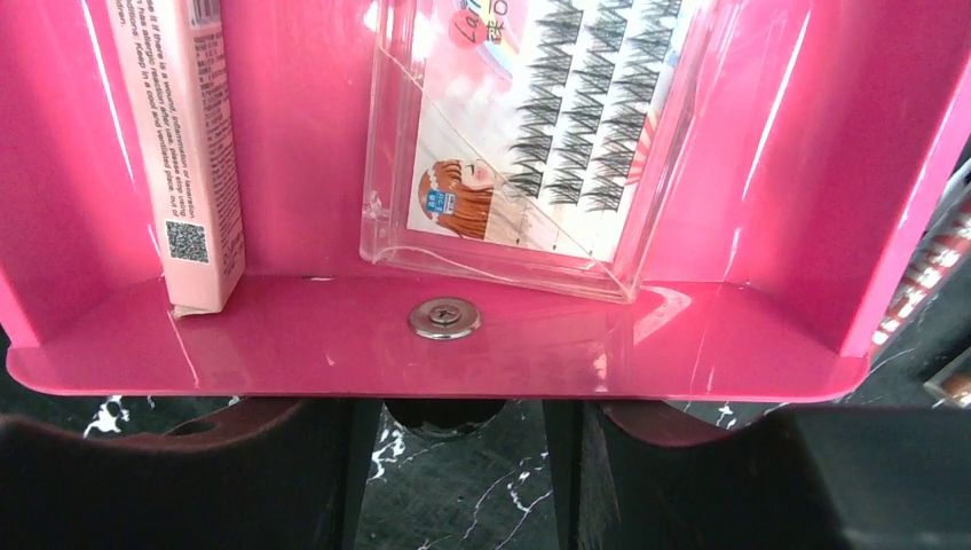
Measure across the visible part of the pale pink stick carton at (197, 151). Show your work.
True span ≈ 1.5 cm
Edge pixels: (143, 158), (232, 148)
Apparent span = √((232 − 143)² + (158 − 148)²) = 90 px
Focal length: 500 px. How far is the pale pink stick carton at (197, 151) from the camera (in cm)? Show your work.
Depth = focal length × true span ÷ apparent span = 500 × 1.5 ÷ 90 = 8.3 cm
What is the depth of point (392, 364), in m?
0.09
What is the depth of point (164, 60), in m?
0.08
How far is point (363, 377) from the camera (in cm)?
9.1
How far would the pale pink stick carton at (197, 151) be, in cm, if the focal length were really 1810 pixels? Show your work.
Depth = focal length × true span ÷ apparent span = 1810 × 1.5 ÷ 90 = 30.2 cm
